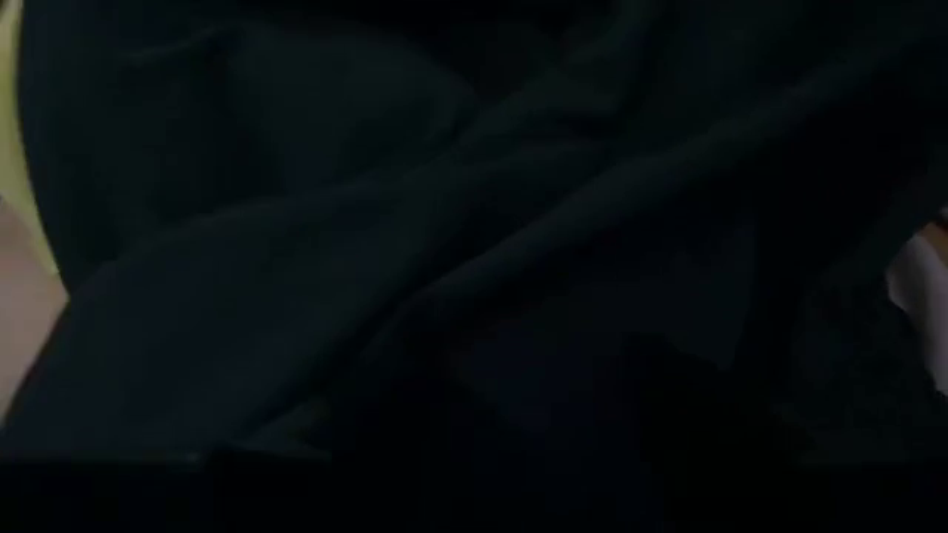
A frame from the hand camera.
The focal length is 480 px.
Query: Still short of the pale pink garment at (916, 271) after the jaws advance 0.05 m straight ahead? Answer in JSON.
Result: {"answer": false}
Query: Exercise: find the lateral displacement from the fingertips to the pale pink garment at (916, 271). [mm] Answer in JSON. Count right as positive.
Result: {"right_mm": 121}
